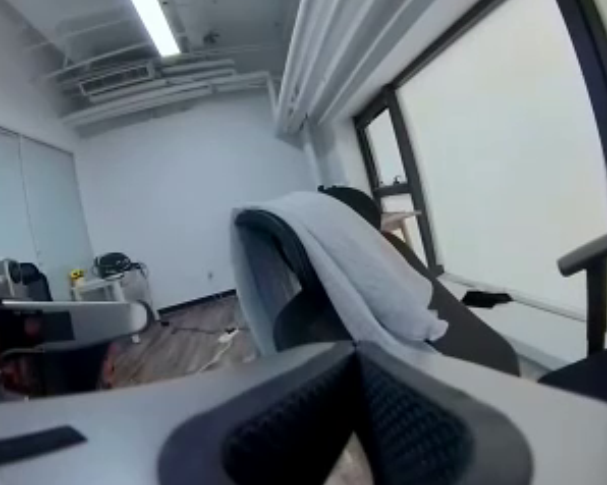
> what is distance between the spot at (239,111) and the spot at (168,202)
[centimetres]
Best guess: 151.1 cm.
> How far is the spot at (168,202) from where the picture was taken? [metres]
3.860 m, roughly.
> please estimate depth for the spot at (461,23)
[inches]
Depth: 48.9 in.
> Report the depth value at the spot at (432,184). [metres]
Estimated at 2.174 m.
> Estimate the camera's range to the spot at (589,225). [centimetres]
The spot at (589,225) sits about 100.3 cm away.
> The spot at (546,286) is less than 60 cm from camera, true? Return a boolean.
False
